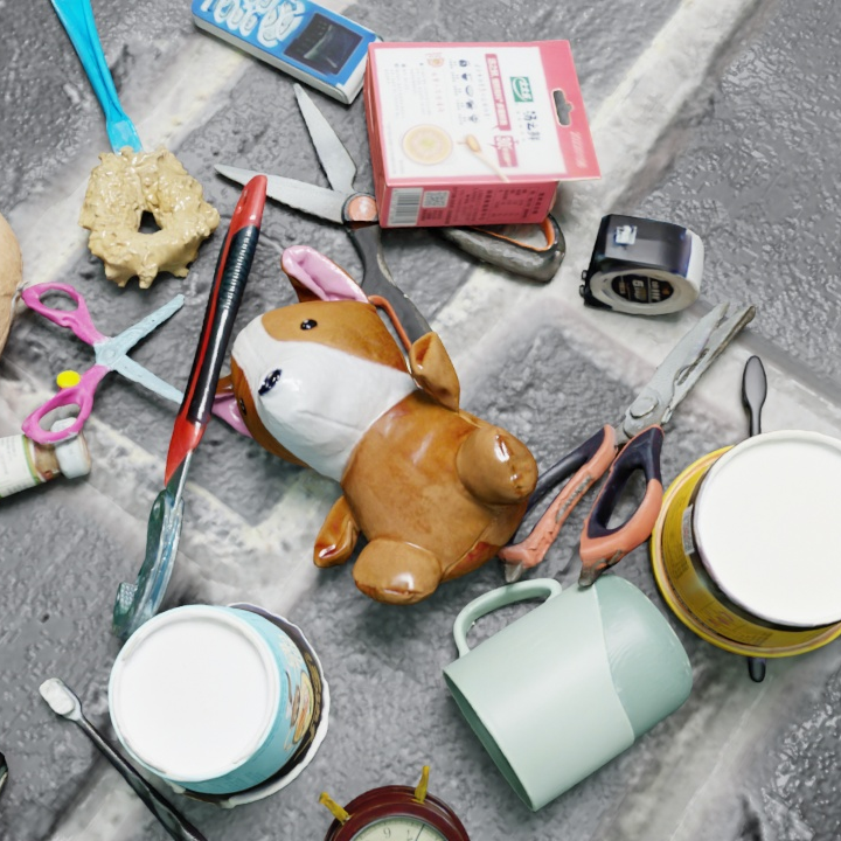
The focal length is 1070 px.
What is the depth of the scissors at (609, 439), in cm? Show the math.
Edges: (754, 306), (505, 580)
Real size parallel to the image plane ~ 20.7 cm
Size in the image = sqrt((754 - 505)**2 + (580 - 306)**2) = 370 px
Depth = focal length * real size / size in the image = 1070 * 20.7 / 370 = 59.9 cm
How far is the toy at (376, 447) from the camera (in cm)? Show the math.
Edges: (283, 253), (512, 536)
Real size parallel to the image plane ~ 19.7 cm
Size in the image = sqrt((512 - 283)**2 + (536 - 253)**2) = 364 px
Depth = focal length * real size / size in the image = 1070 * 19.7 / 364 = 57.9 cm
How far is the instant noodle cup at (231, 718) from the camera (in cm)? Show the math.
Edges: (108, 705), (329, 705)
Real size parallel to the image plane ~ 11.1 cm
Size in the image = 329 - 108 = 221 px
Depth = focal length * real size / size in the image = 1070 * 11.1 / 221 = 53.7 cm
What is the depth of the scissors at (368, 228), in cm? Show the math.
Edges: (299, 85), (514, 273)
Real size parallel to the image plane ~ 17.6 cm
Size in the image = sqrt((514 - 299)**2 + (273 - 85)**2) = 286 px
Depth = focal length * real size / size in the image = 1070 * 17.6 / 286 = 65.8 cm
